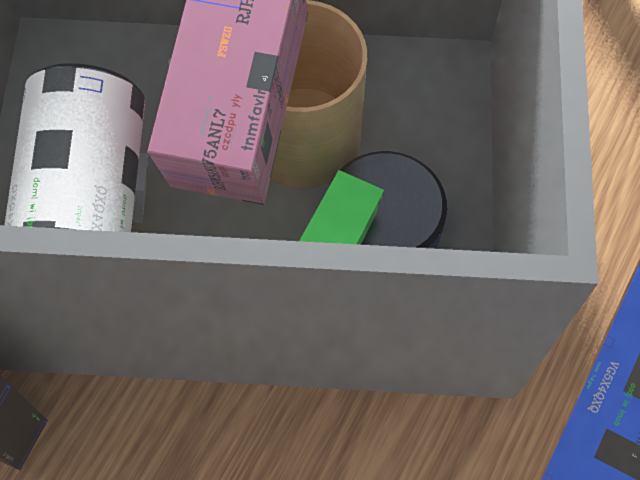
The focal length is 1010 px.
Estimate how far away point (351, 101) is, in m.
0.660
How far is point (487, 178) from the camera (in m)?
0.747
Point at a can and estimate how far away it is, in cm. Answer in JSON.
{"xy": [77, 150], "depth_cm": 58.8}
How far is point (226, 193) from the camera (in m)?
0.619
